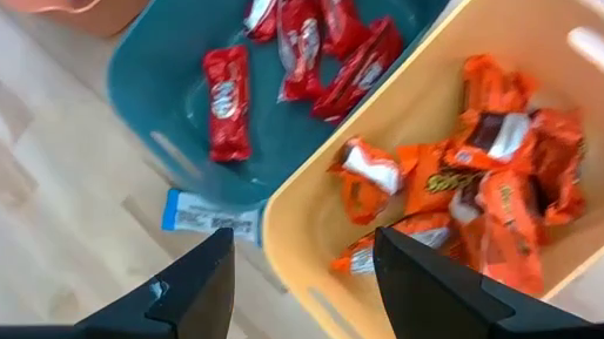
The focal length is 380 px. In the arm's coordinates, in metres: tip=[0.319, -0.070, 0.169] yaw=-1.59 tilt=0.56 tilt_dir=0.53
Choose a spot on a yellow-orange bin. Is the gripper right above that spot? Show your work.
Yellow-orange bin: pixel (315, 232)
Where the gripper would land: (369, 234)
Error right in the picture ≈ -0.036 m
Error up in the picture ≈ 0.000 m
Picture right, in the arm's axes = (cos(yaw), sin(yaw)) = (cos(-1.59), sin(-1.59)) = (-0.019, -1.000)
Picture up, in the arm's axes = (-sin(yaw), cos(yaw)) = (1.000, -0.019)
Move = error right × picture right + error up × picture up = -0.036 × (-0.019, -1.000) + 0.000 × (1.000, -0.019) = (0.001, 0.036) m
New position = tip + move = (0.319, -0.070) + (0.001, 0.036) = (0.320, -0.034) m
Length of the move = √(0.001² + 0.036²) = 0.036 m
Lined up (within 0.02 m)? 0.036 ≥ 0.02, so no
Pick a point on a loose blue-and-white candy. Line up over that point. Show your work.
Loose blue-and-white candy: pixel (208, 218)
Where the gripper would land: (369, 234)
Error right in the picture ≈ -0.117 m
Error up in the picture ≈ 0.011 m
Picture right, in the arm's axes = (cos(yaw), sin(yaw)) = (cos(-1.59), sin(-1.59)) = (-0.019, -1.000)
Picture up, in the arm's axes = (-sin(yaw), cos(yaw)) = (1.000, -0.019)
Move = error right × picture right + error up × picture up = -0.117 × (-0.019, -1.000) + 0.011 × (1.000, -0.019) = (0.013, 0.117) m
New position = tip + move = (0.319, -0.070) + (0.013, 0.117) = (0.332, 0.047) m
Length of the move = √(0.013² + 0.117²) = 0.118 m
Lined up before moving (within 0.02 m)? 0.118 ≥ 0.02, so no
